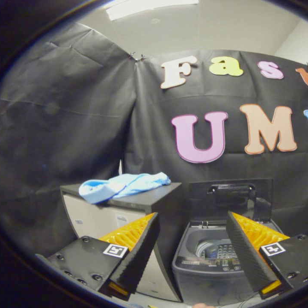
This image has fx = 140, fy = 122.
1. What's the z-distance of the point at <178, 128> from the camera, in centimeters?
The camera is 74.2 cm from the point at <178, 128>.
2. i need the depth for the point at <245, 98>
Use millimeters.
585 mm or so.
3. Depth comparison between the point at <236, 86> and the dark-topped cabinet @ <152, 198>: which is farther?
The point at <236, 86>, it's more distant.
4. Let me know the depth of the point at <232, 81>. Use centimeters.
The camera is 62.2 cm from the point at <232, 81>.
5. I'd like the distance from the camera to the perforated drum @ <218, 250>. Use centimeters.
I'd say 29.3 cm.
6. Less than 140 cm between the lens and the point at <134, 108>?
yes
